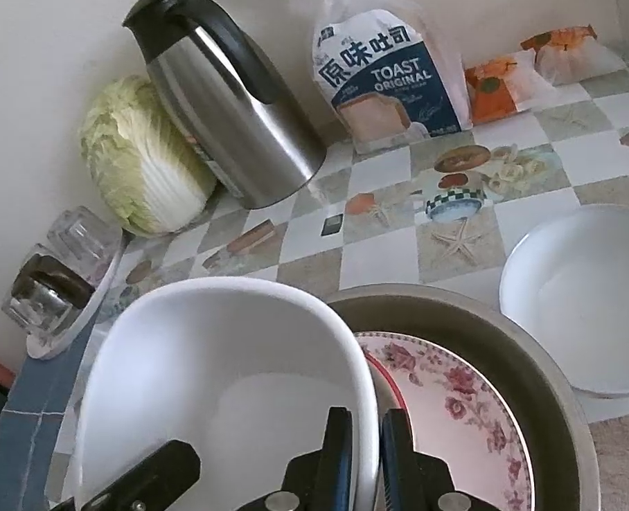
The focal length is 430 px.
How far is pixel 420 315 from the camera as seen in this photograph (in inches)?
8.57

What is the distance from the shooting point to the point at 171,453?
0.142 m

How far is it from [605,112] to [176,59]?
422 mm

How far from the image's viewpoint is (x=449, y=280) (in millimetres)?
294

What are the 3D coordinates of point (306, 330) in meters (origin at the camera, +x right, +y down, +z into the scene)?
(-0.003, 0.024, 0.137)

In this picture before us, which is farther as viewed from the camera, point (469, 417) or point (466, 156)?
point (466, 156)

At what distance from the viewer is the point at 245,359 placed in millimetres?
166

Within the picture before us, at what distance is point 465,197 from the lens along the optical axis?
1.110 ft

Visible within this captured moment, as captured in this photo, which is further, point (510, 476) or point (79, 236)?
point (79, 236)

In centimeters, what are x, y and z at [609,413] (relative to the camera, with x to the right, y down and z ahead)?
(15.9, 8.2, 17.8)

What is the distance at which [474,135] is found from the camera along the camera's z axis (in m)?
0.389

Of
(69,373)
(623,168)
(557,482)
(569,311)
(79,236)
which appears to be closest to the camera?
(557,482)

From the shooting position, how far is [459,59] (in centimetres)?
37.9

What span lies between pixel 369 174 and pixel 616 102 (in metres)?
0.268

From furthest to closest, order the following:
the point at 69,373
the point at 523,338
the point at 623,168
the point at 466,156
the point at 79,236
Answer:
the point at 79,236 → the point at 69,373 → the point at 466,156 → the point at 623,168 → the point at 523,338

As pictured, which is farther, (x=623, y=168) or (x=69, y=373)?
(x=69, y=373)

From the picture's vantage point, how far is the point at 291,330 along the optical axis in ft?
0.471

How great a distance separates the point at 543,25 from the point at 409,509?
52.9 centimetres

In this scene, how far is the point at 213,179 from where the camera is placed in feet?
1.829

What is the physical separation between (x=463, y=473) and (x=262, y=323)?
12.1cm

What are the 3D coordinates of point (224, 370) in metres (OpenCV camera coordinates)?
(-0.038, 0.047, 0.169)

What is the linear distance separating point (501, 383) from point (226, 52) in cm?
33.6

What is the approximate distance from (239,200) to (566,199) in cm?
36.1
